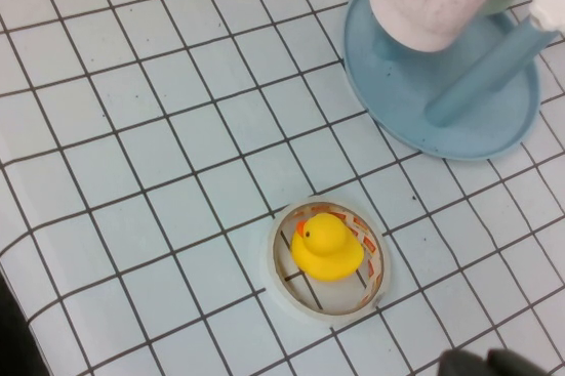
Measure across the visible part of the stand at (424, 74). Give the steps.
True size ≈ 17.8 cm
Edges: (345, 57), (539, 99)
Apparent size = √((539 - 345)² + (99 - 57)²) = 198 px
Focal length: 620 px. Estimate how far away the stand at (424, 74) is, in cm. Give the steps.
Depth = focal length · true size / apparent size = 620 · 17.8 / 198 = 55.7 cm
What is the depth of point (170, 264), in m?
0.417
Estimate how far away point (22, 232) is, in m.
0.404
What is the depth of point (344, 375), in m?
0.421
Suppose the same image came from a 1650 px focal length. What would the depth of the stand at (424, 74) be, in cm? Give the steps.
Depth = focal length · true size / apparent size = 1650 · 17.8 / 198 = 148.3 cm
